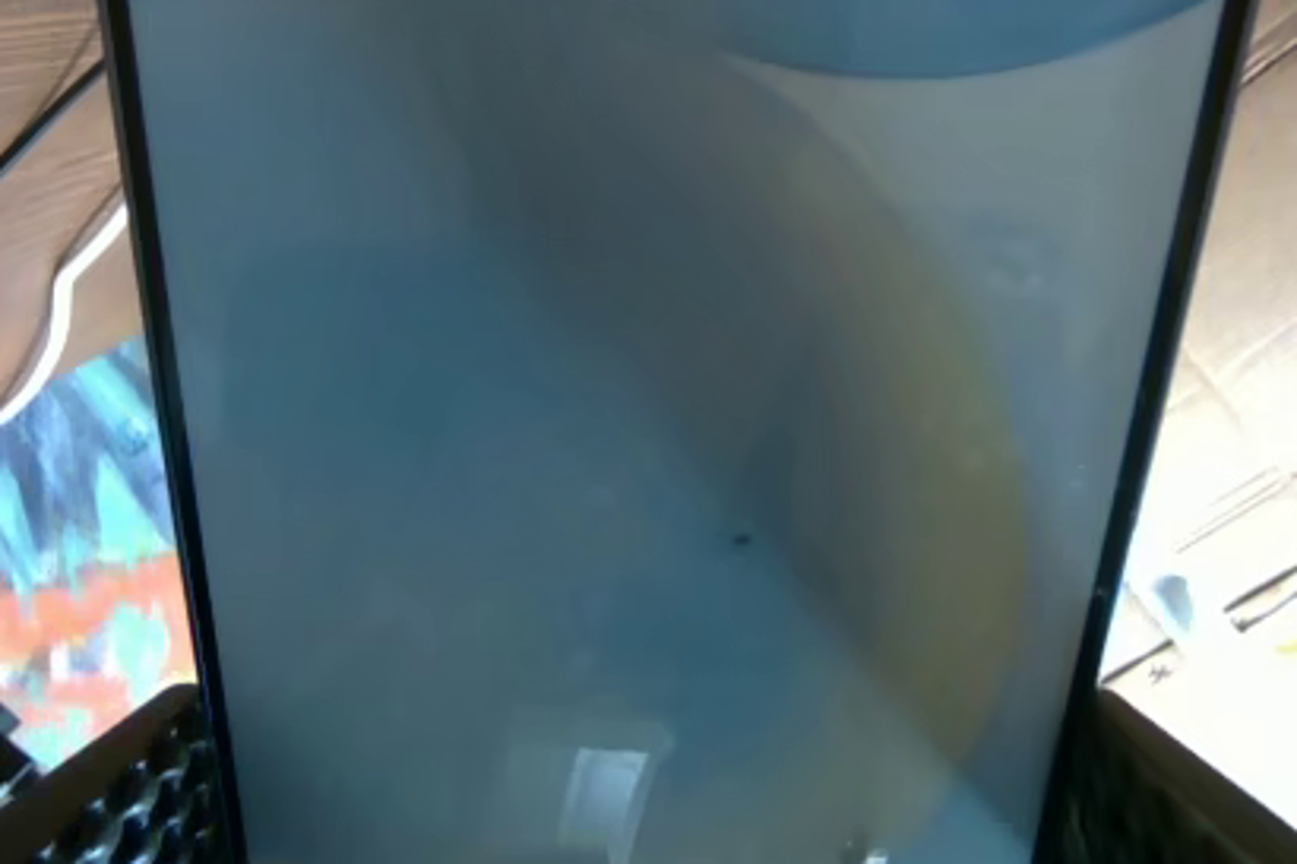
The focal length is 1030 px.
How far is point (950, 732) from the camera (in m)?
0.08
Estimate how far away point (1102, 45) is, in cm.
6.6
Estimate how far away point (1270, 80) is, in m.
0.77
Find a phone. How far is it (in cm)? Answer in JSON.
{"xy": [675, 121], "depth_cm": 6.9}
